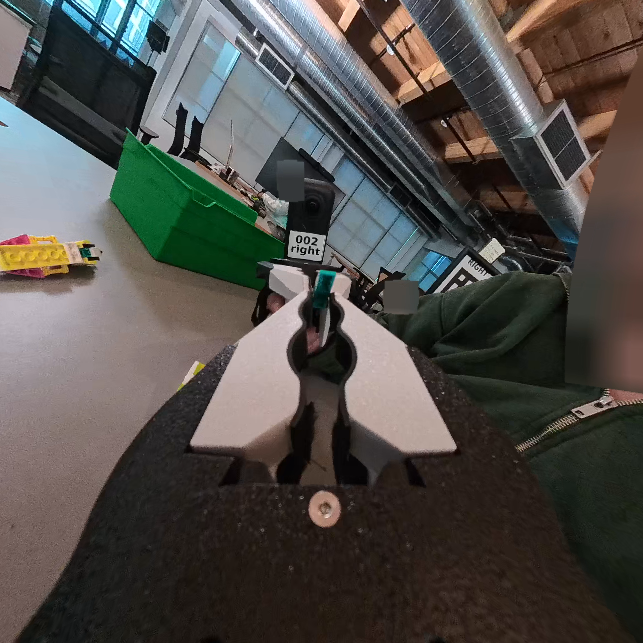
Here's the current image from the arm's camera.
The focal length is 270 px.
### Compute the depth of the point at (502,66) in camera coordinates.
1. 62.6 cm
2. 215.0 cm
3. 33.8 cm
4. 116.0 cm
2. 215.0 cm

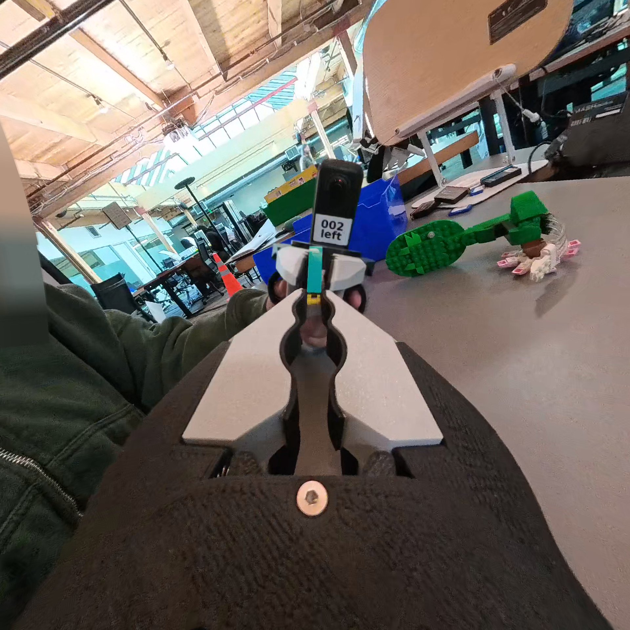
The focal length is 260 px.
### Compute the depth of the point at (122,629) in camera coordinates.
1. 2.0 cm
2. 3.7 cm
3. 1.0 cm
2. 3.7 cm

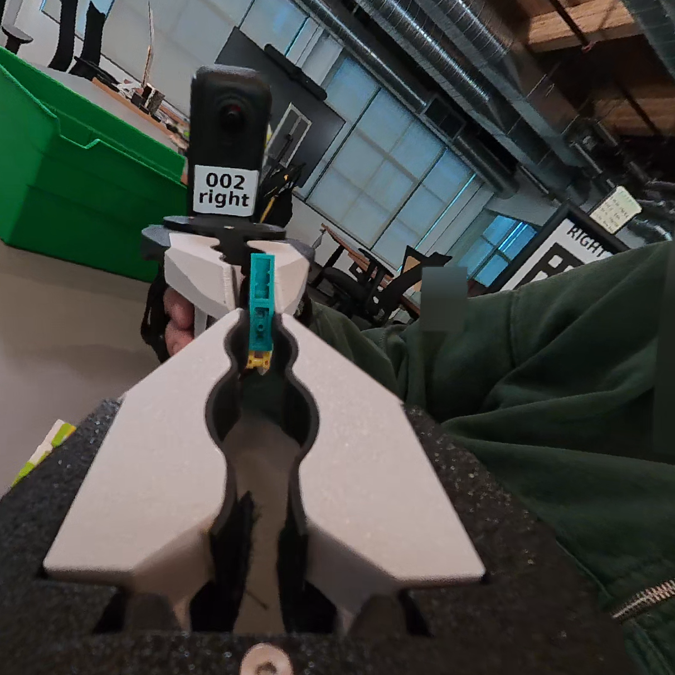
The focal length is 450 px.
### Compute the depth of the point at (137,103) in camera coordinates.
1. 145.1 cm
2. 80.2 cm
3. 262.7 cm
3. 262.7 cm

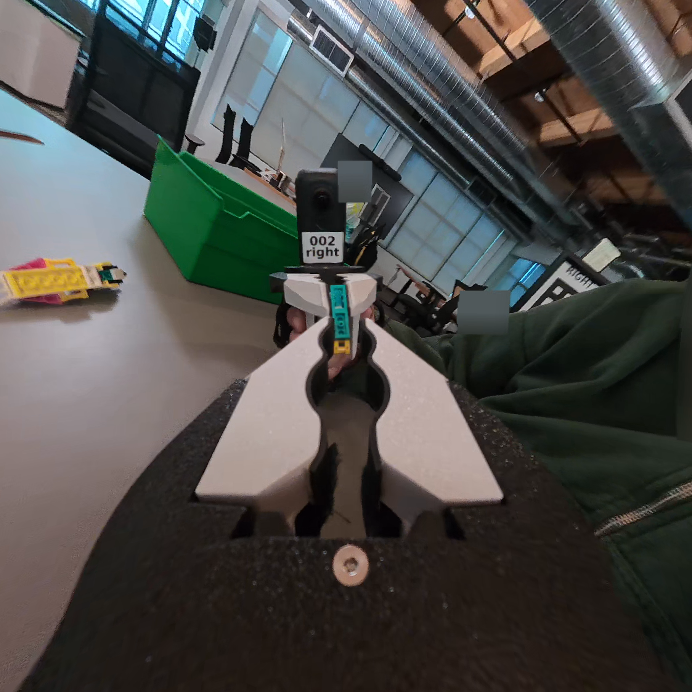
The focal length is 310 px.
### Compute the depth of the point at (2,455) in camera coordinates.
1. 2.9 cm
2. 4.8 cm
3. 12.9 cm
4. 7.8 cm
3. 12.9 cm

